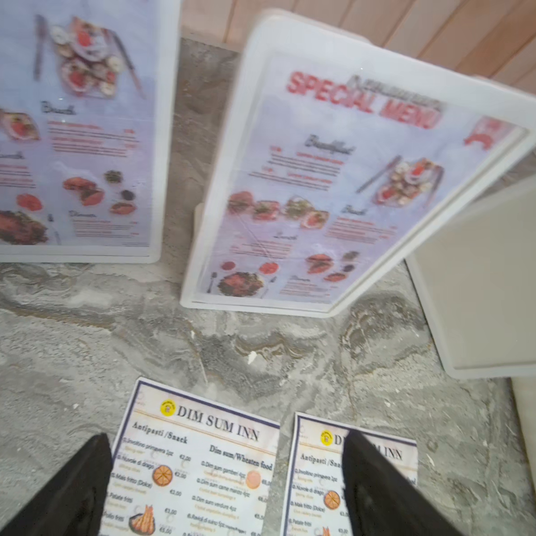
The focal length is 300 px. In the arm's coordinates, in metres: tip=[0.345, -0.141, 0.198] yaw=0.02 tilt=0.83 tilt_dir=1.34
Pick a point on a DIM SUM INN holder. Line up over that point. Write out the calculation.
DIM SUM INN holder: pixel (287, 36)
Going straight down, the gripper lands at: (171, 405)
Error right in the picture ≈ 0.019 m
Error up in the picture ≈ 0.138 m
Picture right, in the arm's axes = (cos(yaw), sin(yaw)) = (cos(0.02), sin(0.02)) = (1.000, 0.020)
Picture up, in the arm's axes = (-sin(yaw), cos(yaw)) = (-0.020, 1.000)
Move = error right * picture right + error up * picture up = 0.019 * (1.000, 0.020) + 0.138 * (-0.020, 1.000) = (0.016, 0.138) m
Target = tip + move = (0.345, -0.141) + (0.016, 0.138) = (0.361, -0.003) m
Length of the move = sqrt(0.016^2 + 0.138^2) = 0.139 m
Already lined up (within 0.02 m)? 0.139 >= 0.02, so no
